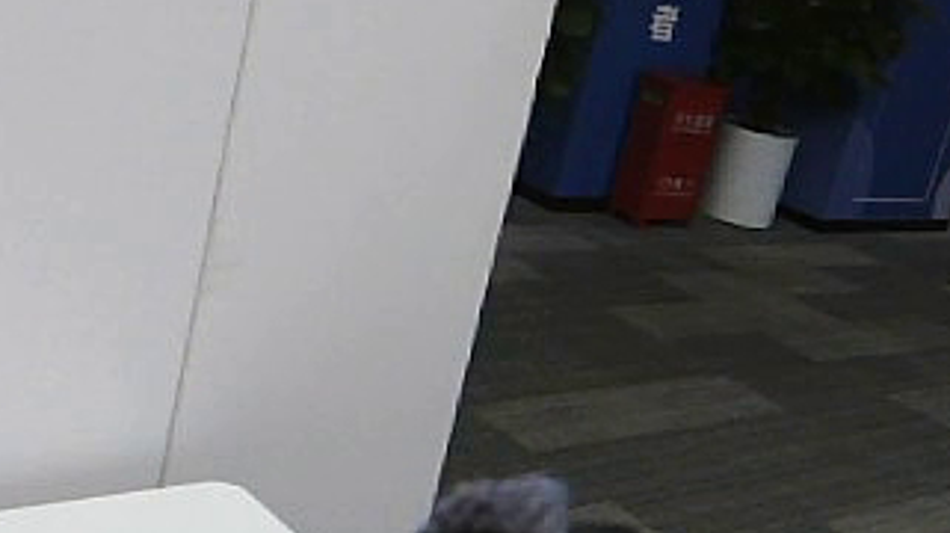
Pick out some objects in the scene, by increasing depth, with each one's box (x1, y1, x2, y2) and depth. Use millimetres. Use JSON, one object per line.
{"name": "red fire extinguisher box", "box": [610, 71, 728, 225], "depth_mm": 5707}
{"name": "white plant pot", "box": [701, 121, 796, 228], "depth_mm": 6004}

